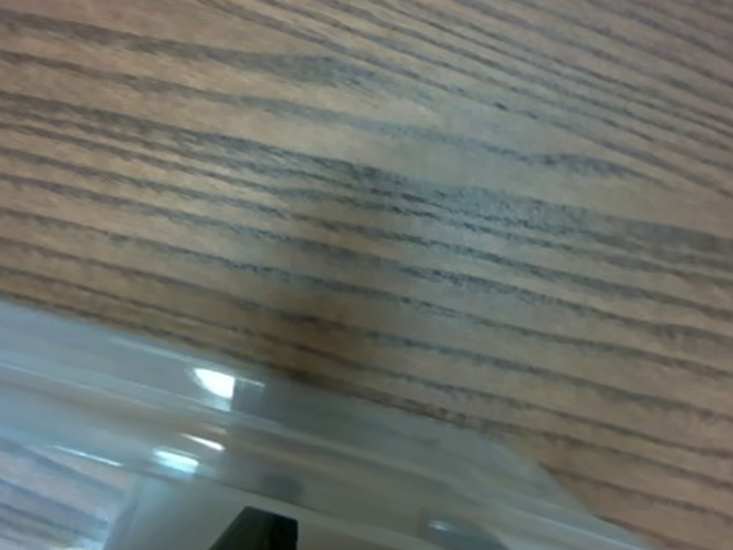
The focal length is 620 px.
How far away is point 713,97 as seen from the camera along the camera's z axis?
166 millimetres

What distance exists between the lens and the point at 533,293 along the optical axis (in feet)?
0.55

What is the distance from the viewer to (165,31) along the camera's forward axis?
0.16 meters

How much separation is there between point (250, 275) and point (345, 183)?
0.04 meters

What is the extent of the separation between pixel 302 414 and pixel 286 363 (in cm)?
1.5

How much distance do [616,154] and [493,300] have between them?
0.165 feet

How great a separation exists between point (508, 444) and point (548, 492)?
0.02 m

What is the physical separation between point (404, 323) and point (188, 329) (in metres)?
0.06

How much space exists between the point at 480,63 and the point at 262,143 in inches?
2.40

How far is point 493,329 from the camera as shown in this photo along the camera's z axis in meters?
0.17

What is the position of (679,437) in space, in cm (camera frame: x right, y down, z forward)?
(8.5, 4.4, 16.8)

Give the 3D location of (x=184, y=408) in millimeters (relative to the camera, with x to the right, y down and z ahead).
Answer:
(-50, 36, 164)

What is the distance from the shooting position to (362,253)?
16.5 cm

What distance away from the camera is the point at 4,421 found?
0.16 m

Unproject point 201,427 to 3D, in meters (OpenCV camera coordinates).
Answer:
(-0.045, 0.042, 0.165)

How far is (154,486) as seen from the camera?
0.17 meters

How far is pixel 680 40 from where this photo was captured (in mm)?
166

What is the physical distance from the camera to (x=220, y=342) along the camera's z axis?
0.16 m
